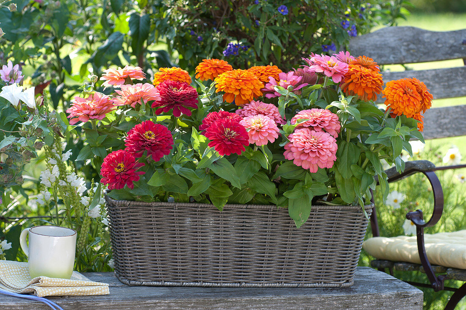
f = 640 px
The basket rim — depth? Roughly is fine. Roughly 1086 millimetres from the viewpoint.
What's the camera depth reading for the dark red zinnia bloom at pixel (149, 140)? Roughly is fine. Looks like 992 millimetres.
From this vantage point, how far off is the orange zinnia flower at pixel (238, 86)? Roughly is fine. The depth is 1092 millimetres.
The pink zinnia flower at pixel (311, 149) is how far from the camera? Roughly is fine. Roughly 1006 millimetres.
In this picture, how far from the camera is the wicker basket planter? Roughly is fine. About 1109 millimetres.
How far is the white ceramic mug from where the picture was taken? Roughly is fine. Maybe 1063 millimetres.
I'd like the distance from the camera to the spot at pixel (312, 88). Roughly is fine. It's about 1126 millimetres away.
